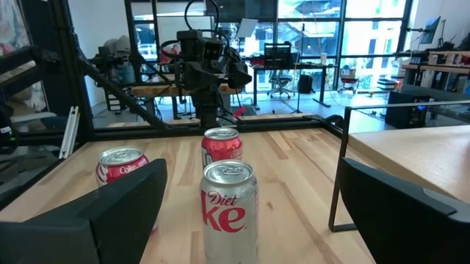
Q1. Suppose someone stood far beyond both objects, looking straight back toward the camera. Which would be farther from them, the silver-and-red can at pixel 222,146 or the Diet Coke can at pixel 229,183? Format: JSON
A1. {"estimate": "the Diet Coke can"}

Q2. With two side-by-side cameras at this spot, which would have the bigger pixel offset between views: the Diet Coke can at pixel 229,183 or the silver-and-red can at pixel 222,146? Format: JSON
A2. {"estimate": "the Diet Coke can"}

